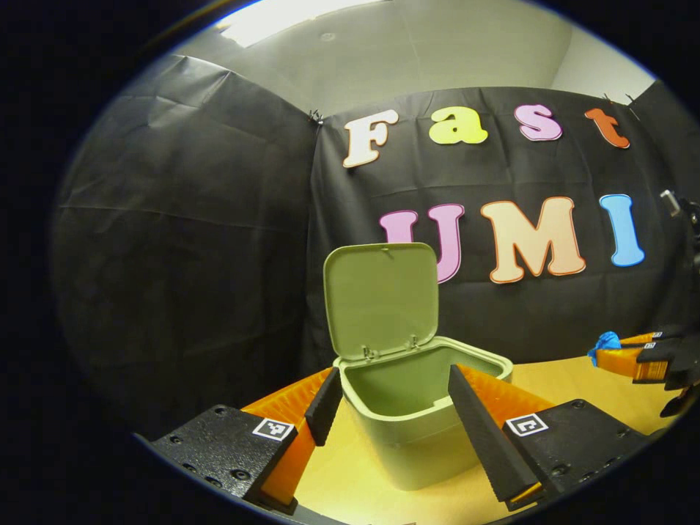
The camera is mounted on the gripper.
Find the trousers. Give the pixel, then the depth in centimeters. No trousers in view, so I can't say.
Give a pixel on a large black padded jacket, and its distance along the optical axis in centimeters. There isn't a large black padded jacket in this view.
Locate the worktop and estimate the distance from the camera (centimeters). x=563, y=372, 40.6 cm
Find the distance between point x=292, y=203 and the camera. Roughly 86.9 cm from the viewpoint.
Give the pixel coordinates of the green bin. x=424, y=419
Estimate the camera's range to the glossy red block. I don't see a glossy red block.
